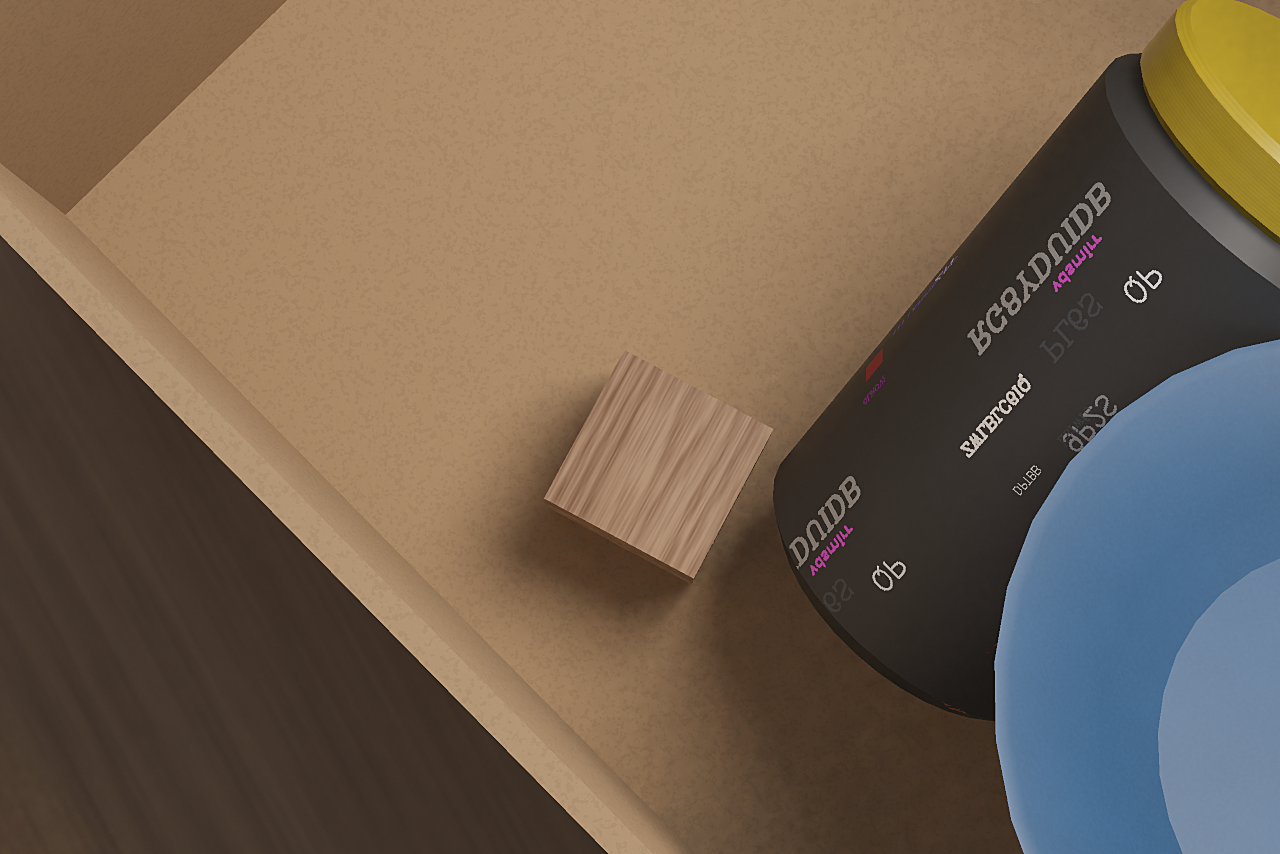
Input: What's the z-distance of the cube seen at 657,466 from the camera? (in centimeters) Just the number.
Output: 63.6
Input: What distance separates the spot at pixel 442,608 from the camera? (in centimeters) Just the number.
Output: 61.8
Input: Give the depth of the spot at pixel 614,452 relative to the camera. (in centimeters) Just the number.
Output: 63.7
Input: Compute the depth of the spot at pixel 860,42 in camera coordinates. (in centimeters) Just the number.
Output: 68.2
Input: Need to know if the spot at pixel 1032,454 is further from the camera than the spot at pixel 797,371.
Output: No.
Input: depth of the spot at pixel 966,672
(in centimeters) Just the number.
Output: 59.9
